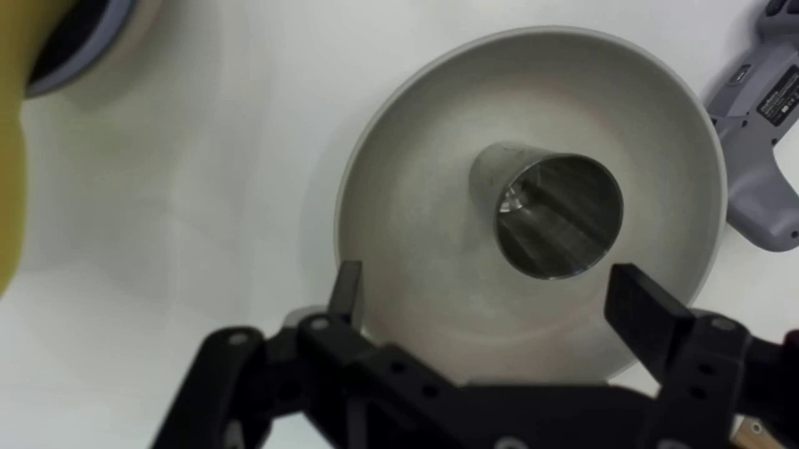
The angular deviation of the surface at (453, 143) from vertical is 84 degrees.
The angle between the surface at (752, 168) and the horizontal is 15 degrees.
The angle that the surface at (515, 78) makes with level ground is 39 degrees.
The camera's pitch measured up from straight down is 19 degrees.
